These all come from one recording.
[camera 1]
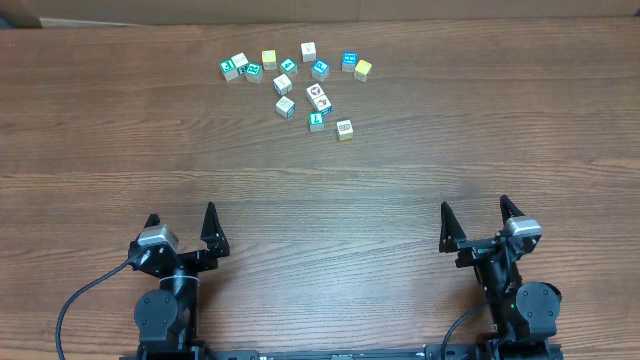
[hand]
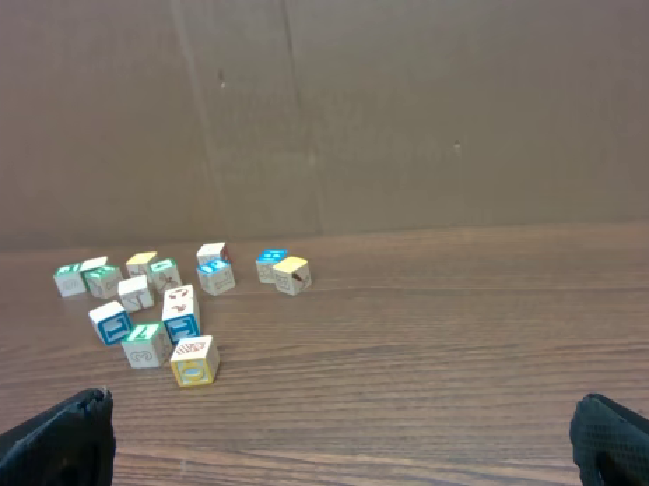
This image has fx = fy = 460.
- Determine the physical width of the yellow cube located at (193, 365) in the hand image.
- 3.9 cm.
